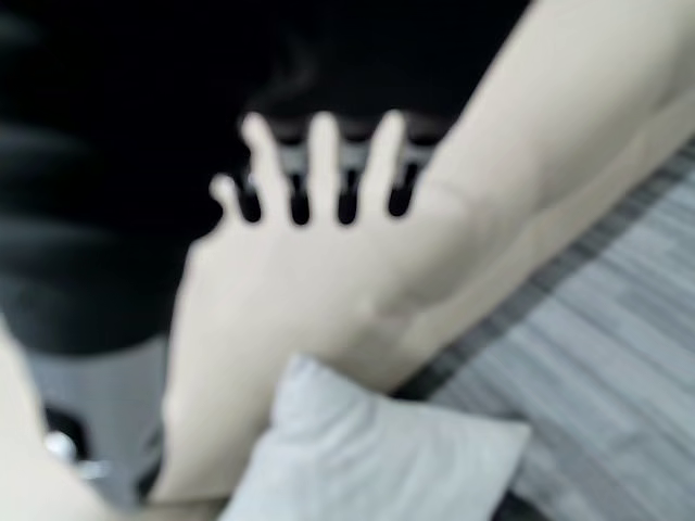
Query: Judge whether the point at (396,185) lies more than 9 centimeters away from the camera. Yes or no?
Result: Yes
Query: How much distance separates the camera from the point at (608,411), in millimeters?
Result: Approximately 457 millimeters
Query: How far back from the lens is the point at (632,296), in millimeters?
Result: Approximately 500 millimeters
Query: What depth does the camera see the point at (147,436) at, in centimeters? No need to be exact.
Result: Approximately 8 centimeters
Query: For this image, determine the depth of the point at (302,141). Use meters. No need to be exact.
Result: Approximately 0.10 meters
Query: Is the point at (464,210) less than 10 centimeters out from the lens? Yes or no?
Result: No
